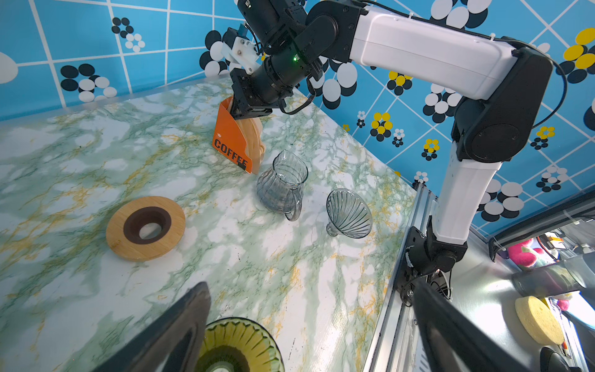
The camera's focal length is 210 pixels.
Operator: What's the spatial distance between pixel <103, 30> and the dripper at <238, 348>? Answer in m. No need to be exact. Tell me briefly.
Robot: Best guess: 0.58 m.
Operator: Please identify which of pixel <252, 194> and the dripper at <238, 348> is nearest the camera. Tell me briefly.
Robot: The dripper at <238, 348>, by the look of it.
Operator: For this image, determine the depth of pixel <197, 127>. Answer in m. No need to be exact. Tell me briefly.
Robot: That's 0.51 m.
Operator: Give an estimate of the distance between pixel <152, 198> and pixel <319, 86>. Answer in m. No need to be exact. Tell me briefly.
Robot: It's about 0.66 m.
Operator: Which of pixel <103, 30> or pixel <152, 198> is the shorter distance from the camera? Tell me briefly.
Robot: Looks like pixel <152, 198>.
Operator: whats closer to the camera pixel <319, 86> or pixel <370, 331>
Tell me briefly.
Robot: Pixel <370, 331> is closer to the camera.
